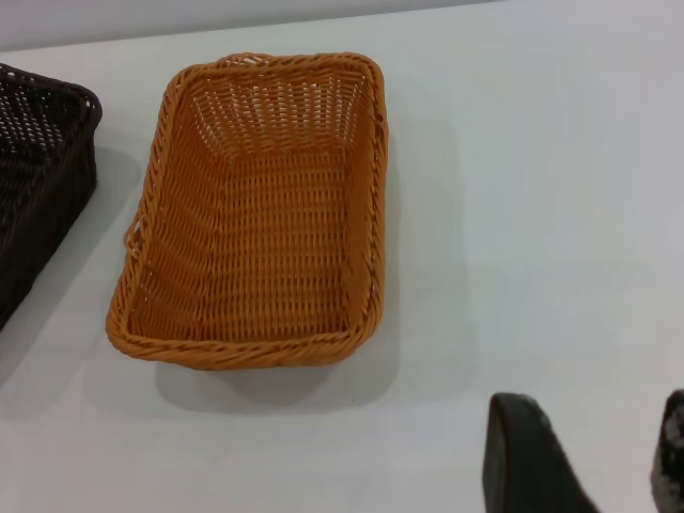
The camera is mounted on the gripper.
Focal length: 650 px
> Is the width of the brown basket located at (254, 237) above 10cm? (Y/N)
Y.
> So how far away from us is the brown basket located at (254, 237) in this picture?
In camera coordinates, the brown basket located at (254, 237) has a depth of 57.4cm.
